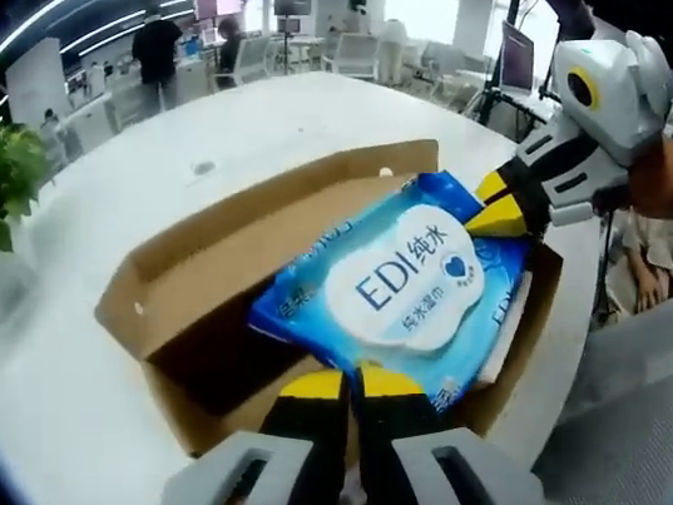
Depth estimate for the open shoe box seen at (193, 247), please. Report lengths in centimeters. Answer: 26.2 centimeters
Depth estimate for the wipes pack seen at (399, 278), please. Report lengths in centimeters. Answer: 14.1 centimeters
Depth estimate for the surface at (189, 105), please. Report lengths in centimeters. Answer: 69.9 centimeters
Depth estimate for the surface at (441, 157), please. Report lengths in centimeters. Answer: 45.2 centimeters
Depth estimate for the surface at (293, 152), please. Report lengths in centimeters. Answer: 43.9 centimeters
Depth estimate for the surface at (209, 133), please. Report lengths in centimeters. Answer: 51.3 centimeters
